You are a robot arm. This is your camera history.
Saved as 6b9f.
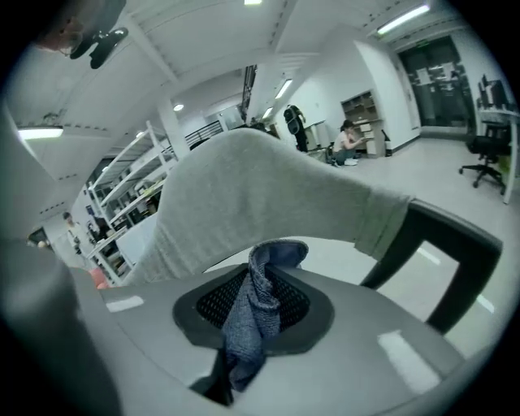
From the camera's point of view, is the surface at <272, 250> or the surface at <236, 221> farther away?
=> In this photo, of the surface at <236, 221> and the surface at <272, 250>, the more distant one is the surface at <236, 221>.
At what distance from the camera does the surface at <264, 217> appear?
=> The surface at <264, 217> sits 10.1 inches from the camera.
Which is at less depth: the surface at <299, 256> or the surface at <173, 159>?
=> Weighing the surface at <299, 256> against the surface at <173, 159> for camera distance, the nearer is the surface at <299, 256>.
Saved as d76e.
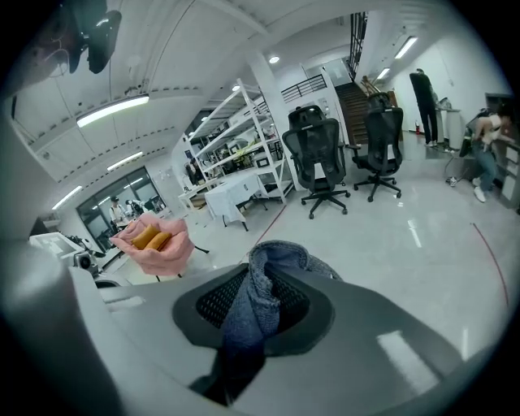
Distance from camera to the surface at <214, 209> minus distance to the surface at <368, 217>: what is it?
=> How much farther the surface at <214, 209> is than the surface at <368, 217> from the camera: 32.6 inches.
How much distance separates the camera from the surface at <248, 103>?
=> The camera sees the surface at <248, 103> at a depth of 55.0 inches.
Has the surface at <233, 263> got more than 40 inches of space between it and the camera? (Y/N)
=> Y
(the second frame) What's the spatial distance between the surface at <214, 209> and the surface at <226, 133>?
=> A string stretched from the surface at <214, 209> to the surface at <226, 133> would measure 50.4 inches.
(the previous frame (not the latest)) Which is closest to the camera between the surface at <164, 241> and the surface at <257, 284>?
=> Of the surface at <164, 241> and the surface at <257, 284>, nearest the camera position is the surface at <257, 284>.
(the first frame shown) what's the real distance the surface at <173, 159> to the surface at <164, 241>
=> The real-world distance between the surface at <173, 159> and the surface at <164, 241> is approximately 97.5 inches.
